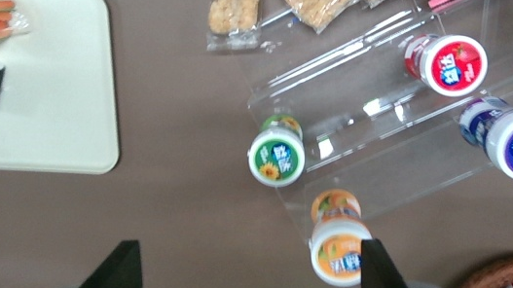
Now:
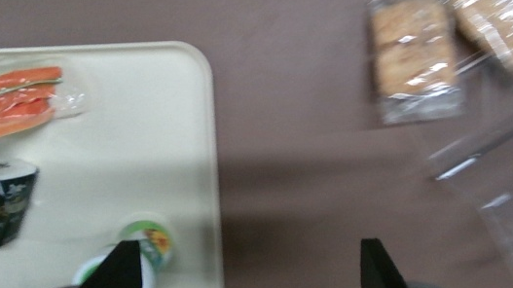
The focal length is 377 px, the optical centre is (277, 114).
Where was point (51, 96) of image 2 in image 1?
[9, 19]
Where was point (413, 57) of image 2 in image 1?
[229, 6]
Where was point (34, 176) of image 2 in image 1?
[3, 71]
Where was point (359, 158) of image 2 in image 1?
[207, 74]
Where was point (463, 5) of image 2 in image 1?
out of view
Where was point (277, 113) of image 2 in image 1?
[153, 40]
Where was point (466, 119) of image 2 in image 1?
[282, 52]
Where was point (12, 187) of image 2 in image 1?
out of view
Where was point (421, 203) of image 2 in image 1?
[249, 108]
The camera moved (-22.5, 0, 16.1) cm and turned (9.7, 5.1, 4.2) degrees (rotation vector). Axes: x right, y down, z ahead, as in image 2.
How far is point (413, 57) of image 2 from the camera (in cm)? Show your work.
Match in image 1: (229, 6)
Lens distortion: small
Without the rotation = (229, 6) rotated by (-9.7, -5.1, -4.2) degrees = (191, 76)
Parallax in x = 191 - 413 = -222 px
Pixels from centre = 191 - 277 = -86 px
Depth = (focal length * move right - pixels from centre * move ahead) / parallax = (377 * (-22.5) - (-86) * 16.1) / (-222) = (-8482.5 - (-1384.6)) / (-222) = -7097.9 / (-222) = 32.0 cm
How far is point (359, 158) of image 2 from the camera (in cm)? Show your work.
Match in image 1: (207, 74)
Lens distortion: small
Without the rotation = (207, 74) rotated by (-9.7, -5.1, -4.2) degrees = (171, 144)
Parallax in x = 171 - 359 = -188 px
Pixels from centre = 171 - 277 = -106 px
Depth = (focal length * move right - pixels from centre * move ahead) / parallax = (377 * (-22.5) - (-106) * 16.1) / (-188) = (-8482.5 - (-1706.6)) / (-188) = -6775.9 / (-188) = 36.0 cm
